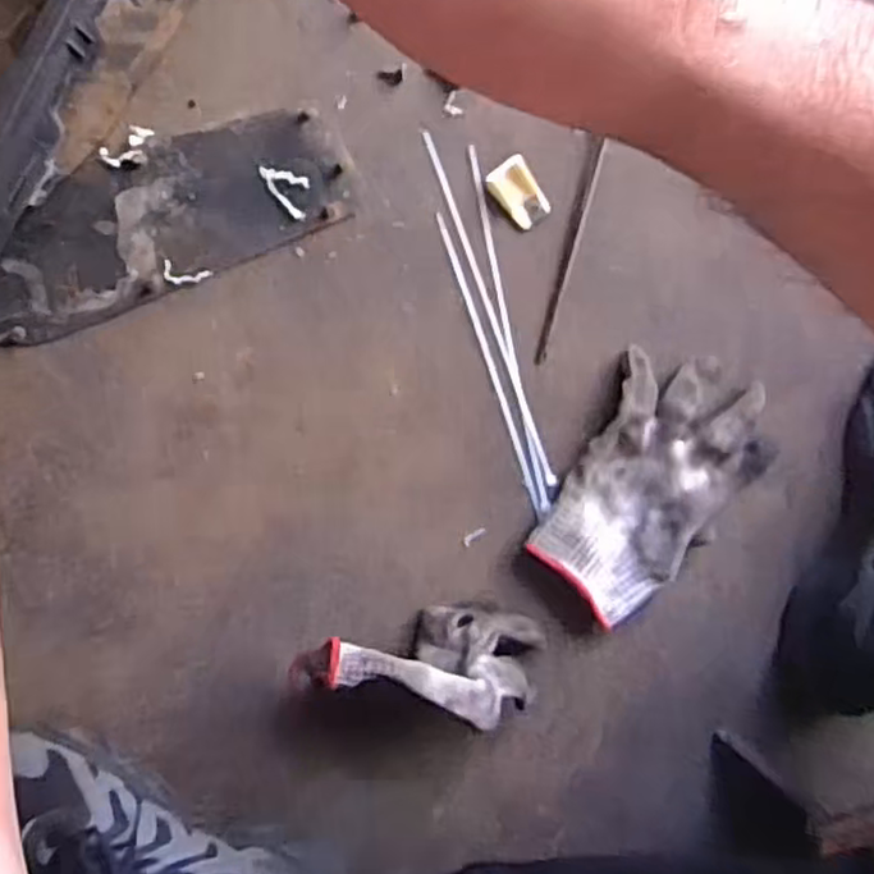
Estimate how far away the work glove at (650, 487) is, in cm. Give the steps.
Edge pixels: (718, 367), (592, 614)
Real size ≈ 18.4 cm
Size in the image = √((718 − 592)² + (614 − 367)²) = 277 px
Focal length ≈ 880 px
Depth = focal length × real size / size in the image = 880 × 18.4 / 277 = 58.5 cm
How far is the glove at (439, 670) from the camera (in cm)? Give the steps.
Edge pixels: (306, 651), (523, 709)
Real size ≈ 14.4 cm
Size in the image = √((523 − 306)² + (709 − 651)²) = 225 px
Depth = focal length × real size / size in the image = 880 × 14.4 / 225 = 56.3 cm
